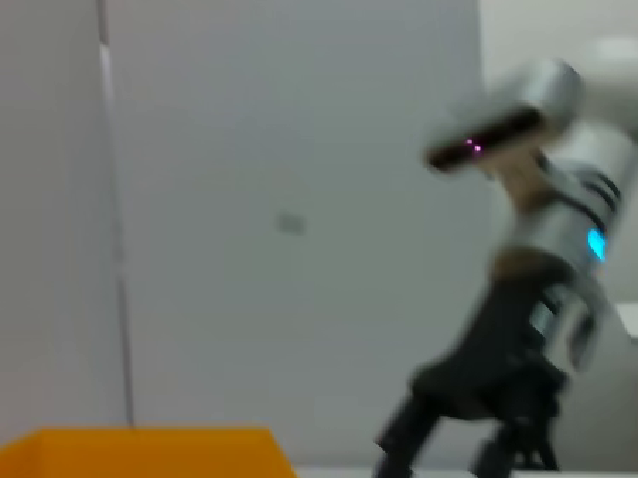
I'd like the distance from the camera to the point at (425, 210). Answer: Roughly 87.9 cm
the camera and the point at (142, 439) more than 20 cm apart? (Y/N) Answer: Y
How far is the point at (425, 210) to the point at (449, 263)? Answer: Roughly 6.0 cm
